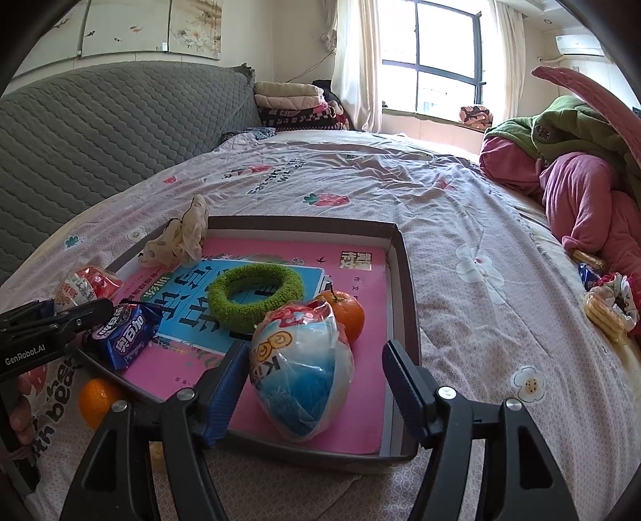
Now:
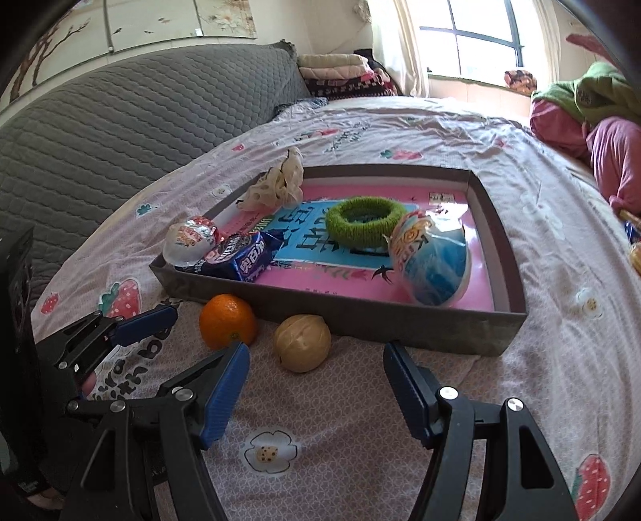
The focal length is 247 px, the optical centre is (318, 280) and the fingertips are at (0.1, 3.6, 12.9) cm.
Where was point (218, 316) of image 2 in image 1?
[90, 405]
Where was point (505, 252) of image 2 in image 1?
[411, 344]
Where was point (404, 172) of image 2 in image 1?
[318, 226]
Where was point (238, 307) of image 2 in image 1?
[107, 397]
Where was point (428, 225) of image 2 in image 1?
[286, 340]
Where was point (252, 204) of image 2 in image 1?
[150, 261]
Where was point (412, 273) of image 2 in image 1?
[261, 399]
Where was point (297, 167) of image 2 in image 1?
[198, 221]
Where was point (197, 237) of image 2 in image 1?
[73, 296]
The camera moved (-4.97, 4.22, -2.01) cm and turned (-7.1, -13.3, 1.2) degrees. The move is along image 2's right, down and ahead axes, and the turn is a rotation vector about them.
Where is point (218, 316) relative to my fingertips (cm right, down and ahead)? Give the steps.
Same point in image 1: (90, 405)
Lens distortion: too large to triangulate
Depth ≈ 14.3 cm
Right of the camera ≈ -6.2 cm
Down from the camera ≈ 2.2 cm
From the fingertips = (right, down, depth) - fingertips = (-6.2, 2.2, 14.3) - (0.1, 3.6, 12.9) = (-6.3, -1.4, 1.4) cm
Between the fingers? no
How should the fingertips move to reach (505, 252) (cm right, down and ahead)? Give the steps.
Same point in image 1: (411, 344)
Lens distortion: too large to triangulate
Depth ≈ 13.6 cm
Right of the camera ≈ 13.2 cm
Down from the camera ≈ -2.0 cm
From the fingertips = (right, down, depth) - fingertips = (13.2, -2.0, 13.6) - (0.1, 3.6, 12.9) = (13.1, -5.6, 0.7) cm
Between the fingers? no
